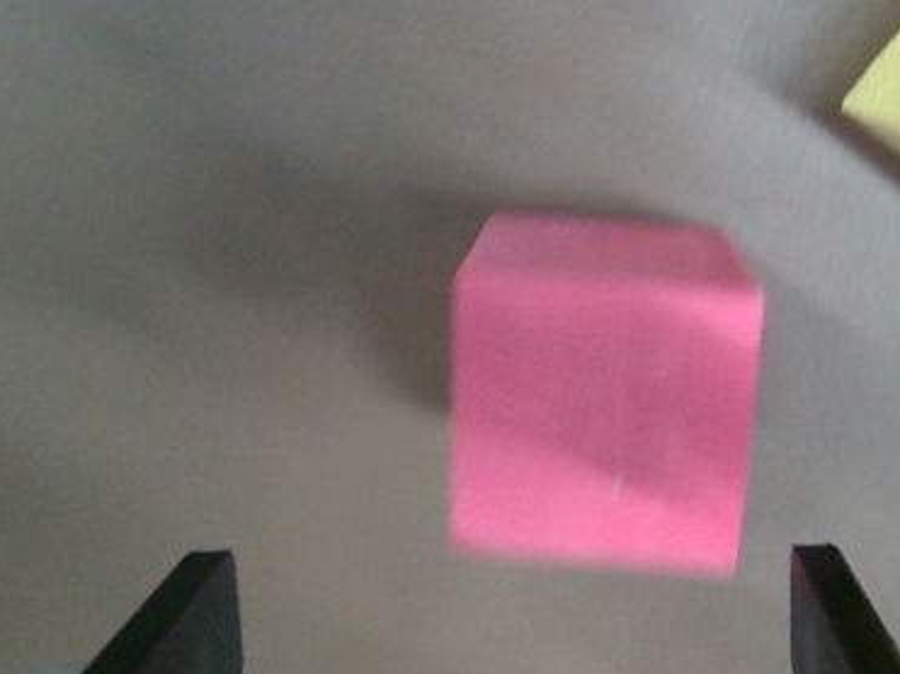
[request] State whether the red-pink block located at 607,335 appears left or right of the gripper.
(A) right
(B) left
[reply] (A) right
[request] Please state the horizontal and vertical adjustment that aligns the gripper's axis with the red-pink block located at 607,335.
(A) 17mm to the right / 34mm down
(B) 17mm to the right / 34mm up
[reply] (B) 17mm to the right / 34mm up
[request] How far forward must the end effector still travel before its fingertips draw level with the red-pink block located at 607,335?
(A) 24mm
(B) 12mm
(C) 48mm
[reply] (A) 24mm
